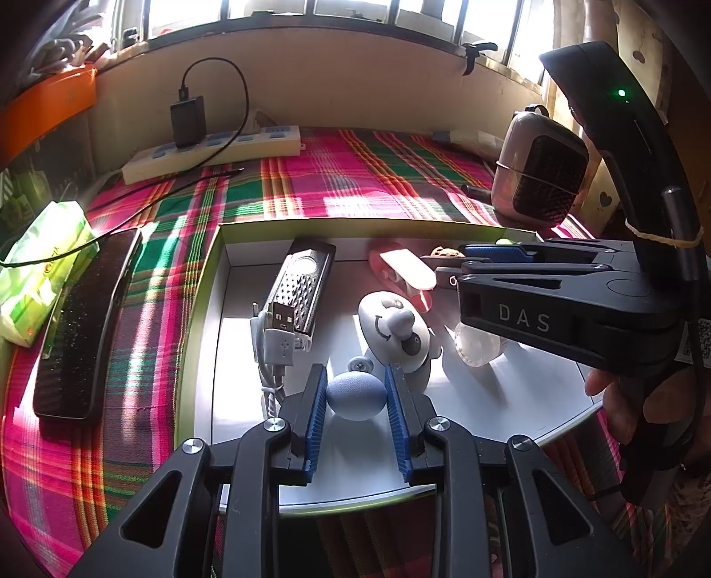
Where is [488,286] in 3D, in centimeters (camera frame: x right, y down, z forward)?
(4.5, -0.5, 8.4)

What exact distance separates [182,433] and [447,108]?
1.985 ft

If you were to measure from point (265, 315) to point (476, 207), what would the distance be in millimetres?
266

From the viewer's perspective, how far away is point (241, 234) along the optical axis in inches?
6.03

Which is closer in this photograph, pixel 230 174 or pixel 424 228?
pixel 424 228

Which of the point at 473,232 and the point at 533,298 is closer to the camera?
the point at 533,298

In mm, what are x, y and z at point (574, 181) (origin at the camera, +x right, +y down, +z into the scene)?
(255, -140, 218)

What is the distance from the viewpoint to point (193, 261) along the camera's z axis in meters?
0.171

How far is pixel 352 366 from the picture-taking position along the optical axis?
0.125m

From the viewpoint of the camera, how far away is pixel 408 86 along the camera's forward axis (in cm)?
37.7

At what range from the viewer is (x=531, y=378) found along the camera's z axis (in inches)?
5.60

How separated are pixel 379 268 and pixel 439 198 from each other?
16.4 centimetres

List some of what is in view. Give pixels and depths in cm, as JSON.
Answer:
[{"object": "blue-grey egg", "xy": [356, 396], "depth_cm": 10.5}, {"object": "white box", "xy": [209, 338], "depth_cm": 12.1}]

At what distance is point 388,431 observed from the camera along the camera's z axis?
117 mm

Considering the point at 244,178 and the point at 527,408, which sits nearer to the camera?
the point at 527,408

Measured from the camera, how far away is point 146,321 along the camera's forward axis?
0.446 ft

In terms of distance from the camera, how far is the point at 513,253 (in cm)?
14.2

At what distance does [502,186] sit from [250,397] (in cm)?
30.3
